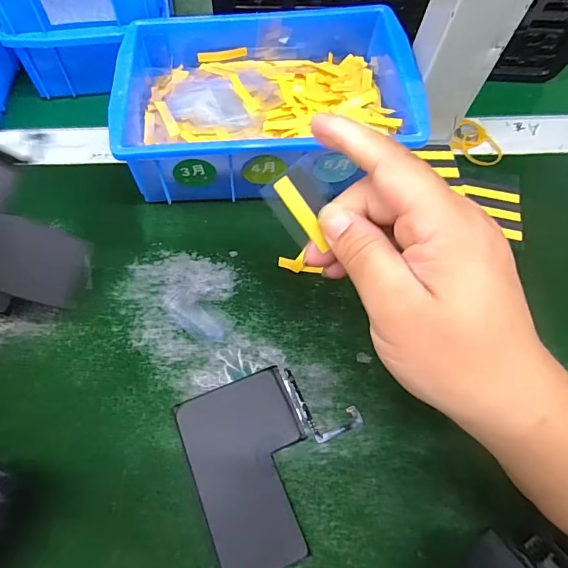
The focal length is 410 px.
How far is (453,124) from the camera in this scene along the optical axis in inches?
12.06

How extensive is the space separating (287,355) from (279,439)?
0.05 meters

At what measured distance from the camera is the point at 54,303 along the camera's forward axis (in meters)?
0.22

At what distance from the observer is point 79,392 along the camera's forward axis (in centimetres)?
23.1

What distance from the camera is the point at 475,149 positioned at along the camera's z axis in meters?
0.34

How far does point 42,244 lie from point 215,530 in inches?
6.92

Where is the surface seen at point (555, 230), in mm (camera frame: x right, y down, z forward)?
(182, -38, 303)

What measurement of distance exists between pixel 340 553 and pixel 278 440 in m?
0.06

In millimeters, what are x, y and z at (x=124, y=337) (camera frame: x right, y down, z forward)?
(-101, 33, 248)

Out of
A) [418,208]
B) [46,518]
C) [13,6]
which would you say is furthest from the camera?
[13,6]

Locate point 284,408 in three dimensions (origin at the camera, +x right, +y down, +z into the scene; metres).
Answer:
(-0.002, 0.069, 0.236)

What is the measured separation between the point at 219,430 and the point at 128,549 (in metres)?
0.07

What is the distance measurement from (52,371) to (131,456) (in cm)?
7.0

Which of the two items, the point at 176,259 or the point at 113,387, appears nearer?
the point at 113,387

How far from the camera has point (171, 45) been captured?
303 millimetres

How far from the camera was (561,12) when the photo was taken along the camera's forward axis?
0.32 metres

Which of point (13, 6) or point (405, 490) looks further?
point (13, 6)

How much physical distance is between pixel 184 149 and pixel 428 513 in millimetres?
239

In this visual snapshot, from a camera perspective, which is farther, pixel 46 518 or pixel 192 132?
pixel 192 132

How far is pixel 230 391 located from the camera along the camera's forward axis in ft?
0.77

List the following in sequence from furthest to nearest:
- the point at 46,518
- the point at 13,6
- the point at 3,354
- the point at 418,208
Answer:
1. the point at 13,6
2. the point at 3,354
3. the point at 46,518
4. the point at 418,208

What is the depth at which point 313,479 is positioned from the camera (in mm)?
225

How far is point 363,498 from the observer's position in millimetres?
224
